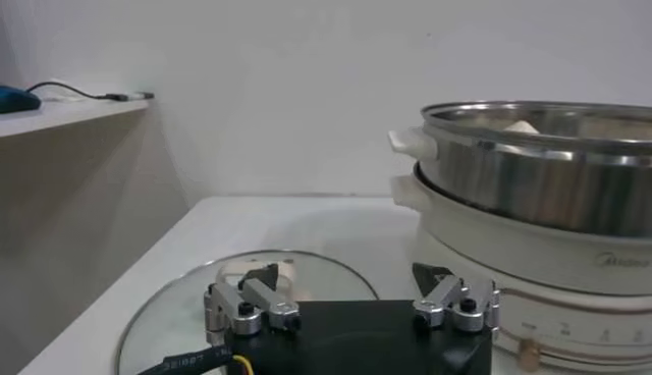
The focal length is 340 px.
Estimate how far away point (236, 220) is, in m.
0.619
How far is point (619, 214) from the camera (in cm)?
24.3
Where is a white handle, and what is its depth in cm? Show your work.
Location: (411, 142)
Opposite edges: (390, 143), (436, 143)
Span in pixels = 436 − 390 = 46 px
True span ≈ 4.6 cm
Distance from the camera = focal length × true span / span in pixels = 340 × 4.6 / 46 = 34.0 cm
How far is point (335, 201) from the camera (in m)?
0.703
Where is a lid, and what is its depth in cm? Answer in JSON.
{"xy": [164, 332], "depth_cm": 36.2}
